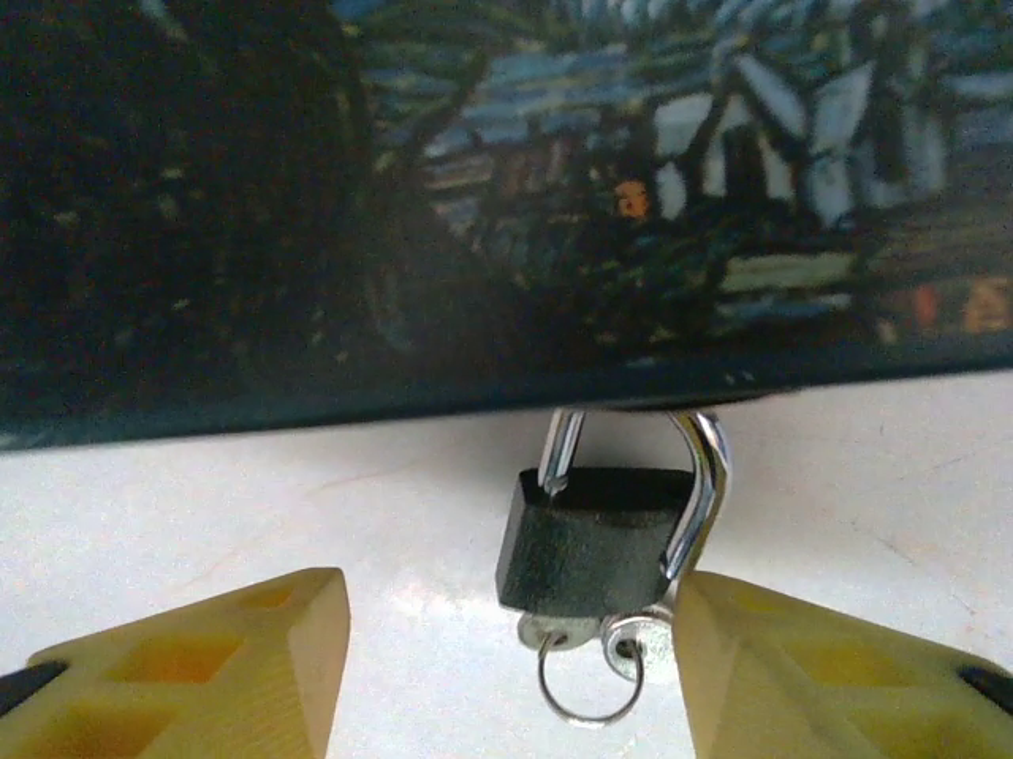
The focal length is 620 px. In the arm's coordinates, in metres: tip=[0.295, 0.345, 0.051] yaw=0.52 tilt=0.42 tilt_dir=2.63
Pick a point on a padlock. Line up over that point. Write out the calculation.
Padlock: pixel (589, 539)
Where the gripper would land: (527, 571)
Gap right in the image ≈ 0.011 m
Gap up in the image ≈ 0.007 m
Image right, in the arm's axes = (cos(yaw), sin(yaw)) = (cos(0.52), sin(0.52)) = (0.868, 0.497)
Image up, in the arm's axes = (-sin(yaw), cos(yaw)) = (-0.497, 0.868)
Move = gap right × image right + gap up × image up = 0.011 × (0.868, 0.497) + 0.007 × (-0.497, 0.868) = (0.006, 0.012) m
Goal = tip + move = (0.295, 0.345) + (0.006, 0.012) = (0.301, 0.357) m
Length of the move = √(0.006² + 0.012²) = 0.013 m
Lined up to begin with (within 0.02 m)? 0.013 < 0.02, so yes
